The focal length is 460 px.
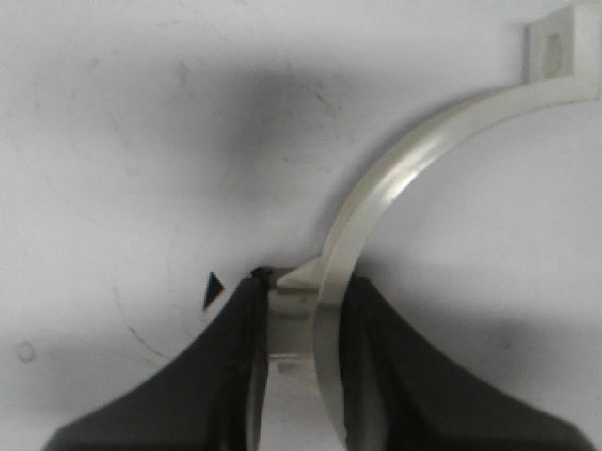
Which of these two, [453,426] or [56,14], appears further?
[56,14]

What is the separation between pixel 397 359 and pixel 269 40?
8.2cm

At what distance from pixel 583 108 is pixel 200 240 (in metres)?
0.11

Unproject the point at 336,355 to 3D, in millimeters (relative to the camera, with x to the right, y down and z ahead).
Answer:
(9, 38, 118)

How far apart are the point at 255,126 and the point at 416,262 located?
58 millimetres

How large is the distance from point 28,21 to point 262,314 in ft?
0.30

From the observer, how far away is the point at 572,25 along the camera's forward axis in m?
0.11

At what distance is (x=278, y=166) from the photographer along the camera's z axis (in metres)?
0.12

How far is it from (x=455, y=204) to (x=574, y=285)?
42 millimetres

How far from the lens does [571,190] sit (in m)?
0.13

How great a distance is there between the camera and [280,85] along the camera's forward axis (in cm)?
12.0

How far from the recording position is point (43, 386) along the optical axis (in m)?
0.13

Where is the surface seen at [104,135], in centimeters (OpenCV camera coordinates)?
(-5.0, -1.8, 11.9)

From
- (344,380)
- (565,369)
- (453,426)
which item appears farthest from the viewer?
(565,369)

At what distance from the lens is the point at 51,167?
0.12 m

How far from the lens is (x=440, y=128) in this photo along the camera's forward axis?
0.11 meters

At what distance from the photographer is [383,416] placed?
0.248 feet

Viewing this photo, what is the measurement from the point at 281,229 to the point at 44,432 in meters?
0.09

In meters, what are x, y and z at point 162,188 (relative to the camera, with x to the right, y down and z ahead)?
(-0.037, -0.004, 0.121)

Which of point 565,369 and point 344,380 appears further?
point 565,369

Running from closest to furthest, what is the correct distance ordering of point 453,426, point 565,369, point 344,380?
1. point 453,426
2. point 344,380
3. point 565,369

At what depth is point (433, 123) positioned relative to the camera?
116 millimetres
